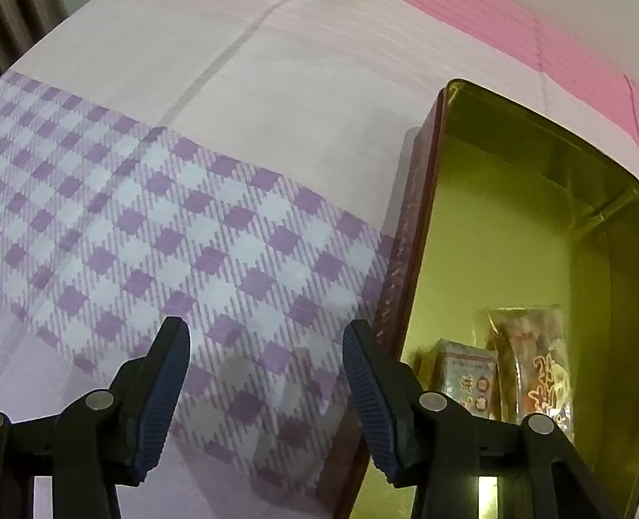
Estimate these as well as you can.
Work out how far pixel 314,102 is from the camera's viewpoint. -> approx. 0.236 m
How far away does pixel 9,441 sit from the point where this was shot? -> approx. 0.057 m
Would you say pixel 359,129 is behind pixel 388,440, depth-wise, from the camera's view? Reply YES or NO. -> YES
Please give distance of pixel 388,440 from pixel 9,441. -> approx. 0.086 m
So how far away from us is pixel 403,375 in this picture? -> approx. 0.098 m
